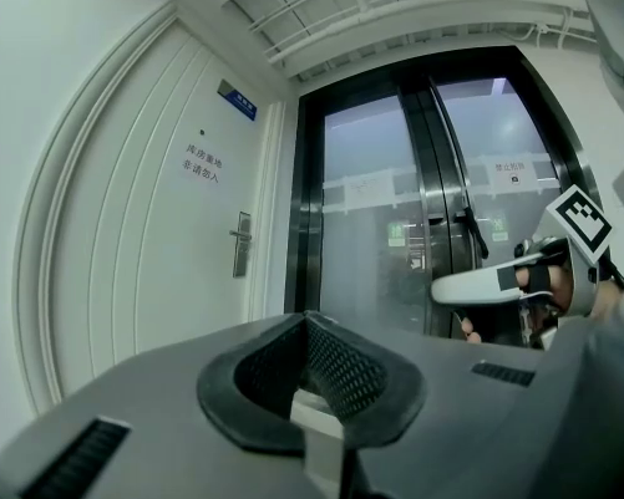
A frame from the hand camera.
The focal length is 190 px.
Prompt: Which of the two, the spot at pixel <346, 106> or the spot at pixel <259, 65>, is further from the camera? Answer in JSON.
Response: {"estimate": "spot at pixel <346, 106>"}

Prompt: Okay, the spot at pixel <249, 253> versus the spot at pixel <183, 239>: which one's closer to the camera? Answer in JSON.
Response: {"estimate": "spot at pixel <183, 239>"}

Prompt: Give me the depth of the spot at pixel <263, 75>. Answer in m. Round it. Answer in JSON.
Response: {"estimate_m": 0.95}

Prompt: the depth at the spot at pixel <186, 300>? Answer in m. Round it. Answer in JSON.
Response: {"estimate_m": 0.68}

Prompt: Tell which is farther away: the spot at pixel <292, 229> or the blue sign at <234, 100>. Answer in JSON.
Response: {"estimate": "spot at pixel <292, 229>"}

